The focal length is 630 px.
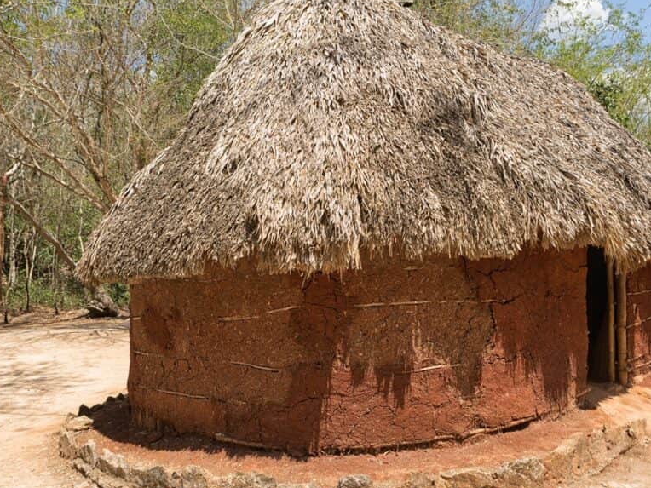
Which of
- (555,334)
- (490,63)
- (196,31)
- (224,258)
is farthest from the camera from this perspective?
(196,31)

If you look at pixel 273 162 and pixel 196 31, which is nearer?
pixel 273 162

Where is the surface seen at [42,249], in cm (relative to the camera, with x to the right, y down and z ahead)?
(-839, 15, 1925)

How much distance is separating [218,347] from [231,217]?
1.13 metres

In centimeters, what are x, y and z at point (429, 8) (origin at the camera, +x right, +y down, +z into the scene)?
(259, -584, 1552)

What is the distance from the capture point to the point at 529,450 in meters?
4.75

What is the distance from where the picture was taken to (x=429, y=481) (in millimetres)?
4291

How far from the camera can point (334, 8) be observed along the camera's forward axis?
238 inches

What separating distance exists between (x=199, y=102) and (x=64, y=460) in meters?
3.54

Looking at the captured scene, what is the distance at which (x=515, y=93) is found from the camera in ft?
21.7

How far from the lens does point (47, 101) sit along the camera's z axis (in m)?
11.3

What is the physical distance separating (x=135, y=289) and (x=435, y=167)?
3.02 meters

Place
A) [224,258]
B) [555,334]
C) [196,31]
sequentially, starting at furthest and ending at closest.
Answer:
[196,31]
[555,334]
[224,258]

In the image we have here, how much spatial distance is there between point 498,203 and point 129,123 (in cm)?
950

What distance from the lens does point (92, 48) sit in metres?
12.6

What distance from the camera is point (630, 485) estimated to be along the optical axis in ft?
15.3

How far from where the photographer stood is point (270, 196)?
15.3ft

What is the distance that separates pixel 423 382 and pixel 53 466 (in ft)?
11.0

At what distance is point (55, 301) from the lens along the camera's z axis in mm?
17026

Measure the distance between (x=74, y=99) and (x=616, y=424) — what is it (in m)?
10.9

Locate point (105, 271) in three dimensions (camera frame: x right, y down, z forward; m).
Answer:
(-1.91, 0.24, 5.59)

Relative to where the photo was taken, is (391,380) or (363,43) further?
(363,43)

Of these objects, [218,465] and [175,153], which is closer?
[218,465]
